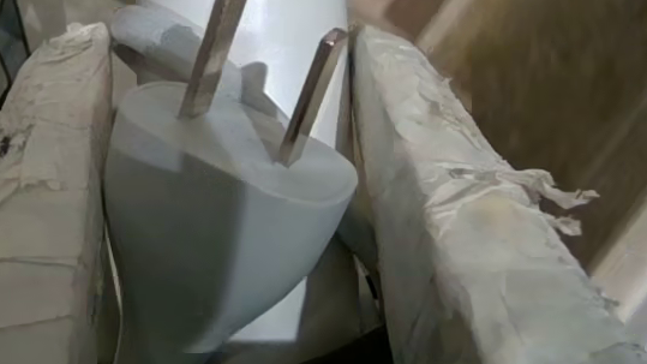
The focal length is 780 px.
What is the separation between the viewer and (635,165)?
60.4 cm

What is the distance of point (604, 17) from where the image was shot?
71.0 centimetres

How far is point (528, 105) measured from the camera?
2.371 ft

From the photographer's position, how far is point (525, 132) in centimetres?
70.9

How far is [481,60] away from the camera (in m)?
0.812

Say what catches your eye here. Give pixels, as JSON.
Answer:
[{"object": "white plug", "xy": [213, 213]}]

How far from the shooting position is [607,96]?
65.8 cm

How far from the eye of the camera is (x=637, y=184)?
0.594 metres

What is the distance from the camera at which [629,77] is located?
2.139ft
